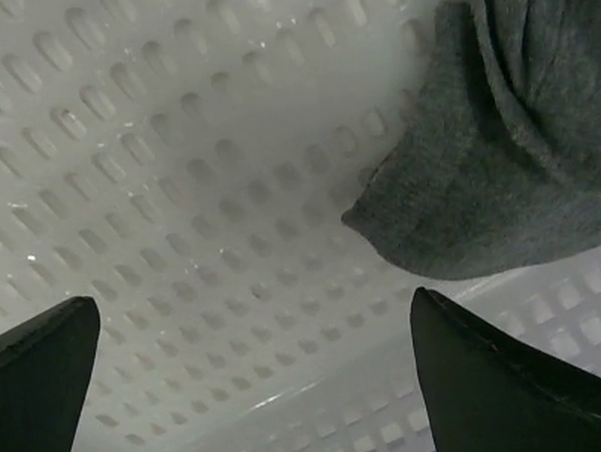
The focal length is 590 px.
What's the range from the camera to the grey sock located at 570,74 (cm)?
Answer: about 13.2cm
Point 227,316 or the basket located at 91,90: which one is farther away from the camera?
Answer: point 227,316
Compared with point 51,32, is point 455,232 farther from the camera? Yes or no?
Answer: yes
